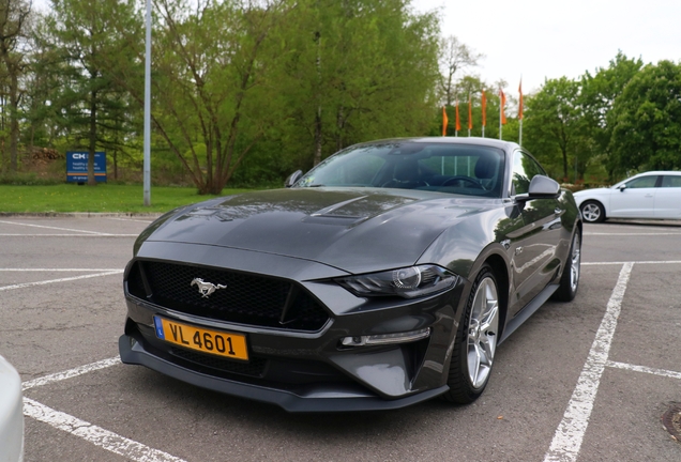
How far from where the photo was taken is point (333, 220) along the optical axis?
9.80 ft

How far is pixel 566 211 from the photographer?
543cm

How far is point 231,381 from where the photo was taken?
2641 millimetres

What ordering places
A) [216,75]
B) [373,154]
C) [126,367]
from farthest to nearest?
[216,75], [373,154], [126,367]

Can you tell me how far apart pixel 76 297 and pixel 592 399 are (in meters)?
4.14

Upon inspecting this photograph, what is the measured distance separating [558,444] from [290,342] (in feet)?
4.19

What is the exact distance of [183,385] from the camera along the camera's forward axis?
3184 mm

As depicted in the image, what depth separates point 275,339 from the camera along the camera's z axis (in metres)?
2.50

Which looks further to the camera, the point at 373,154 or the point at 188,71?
the point at 188,71

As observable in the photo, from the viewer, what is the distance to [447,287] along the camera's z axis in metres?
2.72

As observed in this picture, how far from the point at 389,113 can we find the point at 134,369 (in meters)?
28.8

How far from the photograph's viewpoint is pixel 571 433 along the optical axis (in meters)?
2.78

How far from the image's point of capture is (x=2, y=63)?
30391 millimetres

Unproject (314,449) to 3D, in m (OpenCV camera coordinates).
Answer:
(-0.11, 0.92, 2.53)

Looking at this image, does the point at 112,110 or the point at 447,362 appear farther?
the point at 112,110

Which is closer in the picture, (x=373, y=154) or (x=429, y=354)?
(x=429, y=354)

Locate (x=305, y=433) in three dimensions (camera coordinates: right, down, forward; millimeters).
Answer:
(-155, 901, 2676)

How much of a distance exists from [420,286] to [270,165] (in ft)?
131

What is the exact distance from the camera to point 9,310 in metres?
4.72

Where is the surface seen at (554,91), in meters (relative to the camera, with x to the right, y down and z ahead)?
(18.15, -11.87, 51.19)

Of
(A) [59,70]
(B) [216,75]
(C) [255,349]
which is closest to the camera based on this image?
(C) [255,349]

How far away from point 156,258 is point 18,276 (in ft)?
13.2

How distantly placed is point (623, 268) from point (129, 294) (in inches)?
257
